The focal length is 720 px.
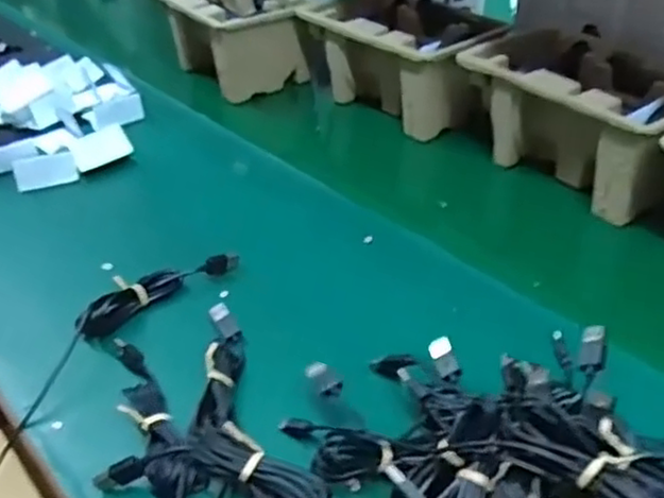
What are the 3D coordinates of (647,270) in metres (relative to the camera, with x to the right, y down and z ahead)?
(0.274, 0.018, 0.625)

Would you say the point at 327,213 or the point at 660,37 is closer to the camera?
the point at 327,213

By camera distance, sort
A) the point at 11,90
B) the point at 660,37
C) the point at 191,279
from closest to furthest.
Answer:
1. the point at 191,279
2. the point at 660,37
3. the point at 11,90

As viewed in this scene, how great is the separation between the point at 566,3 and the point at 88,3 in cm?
135.5

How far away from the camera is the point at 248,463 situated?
0.42m

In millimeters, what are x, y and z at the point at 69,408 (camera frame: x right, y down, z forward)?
(-183, 111, 507)

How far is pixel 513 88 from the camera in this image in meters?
0.69

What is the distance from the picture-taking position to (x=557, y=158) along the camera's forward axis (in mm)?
725

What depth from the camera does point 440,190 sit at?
79.1 cm

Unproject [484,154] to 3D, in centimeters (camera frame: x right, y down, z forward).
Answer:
(16.7, -10.4, 78.0)

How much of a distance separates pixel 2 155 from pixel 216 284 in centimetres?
33.3

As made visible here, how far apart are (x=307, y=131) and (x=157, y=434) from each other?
1.788ft

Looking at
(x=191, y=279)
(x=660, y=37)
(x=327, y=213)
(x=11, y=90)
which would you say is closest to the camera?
(x=191, y=279)

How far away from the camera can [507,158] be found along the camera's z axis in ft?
2.45

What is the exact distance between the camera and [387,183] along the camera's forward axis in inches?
34.03

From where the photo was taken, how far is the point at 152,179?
76.7cm

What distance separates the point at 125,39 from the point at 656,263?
1654mm

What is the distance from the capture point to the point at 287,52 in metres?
0.92

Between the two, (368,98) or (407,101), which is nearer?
(407,101)

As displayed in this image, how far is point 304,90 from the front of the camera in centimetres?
94.7

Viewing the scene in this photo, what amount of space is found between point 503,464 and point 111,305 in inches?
12.45

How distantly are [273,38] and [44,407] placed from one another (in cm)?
56.4

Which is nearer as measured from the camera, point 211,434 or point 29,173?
point 211,434
